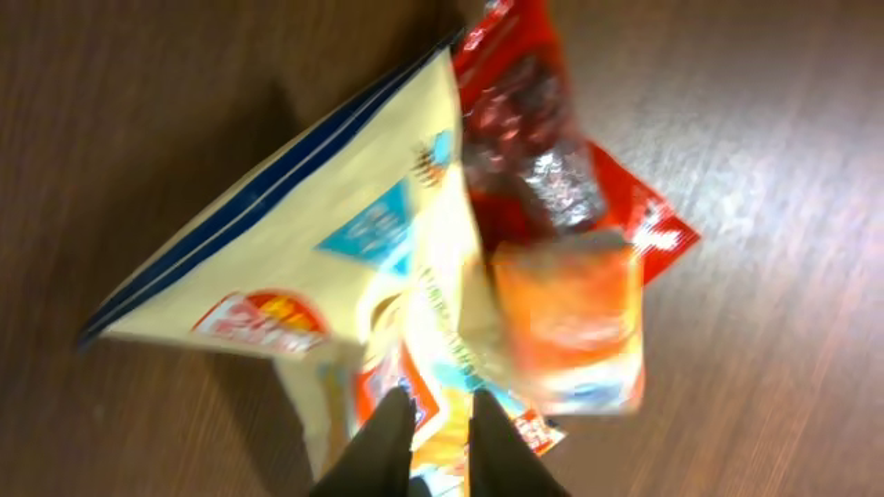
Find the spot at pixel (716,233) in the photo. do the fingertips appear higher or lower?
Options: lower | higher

lower

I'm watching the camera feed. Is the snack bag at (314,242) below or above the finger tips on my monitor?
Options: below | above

above

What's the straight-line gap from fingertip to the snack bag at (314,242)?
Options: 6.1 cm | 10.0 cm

6.1 cm

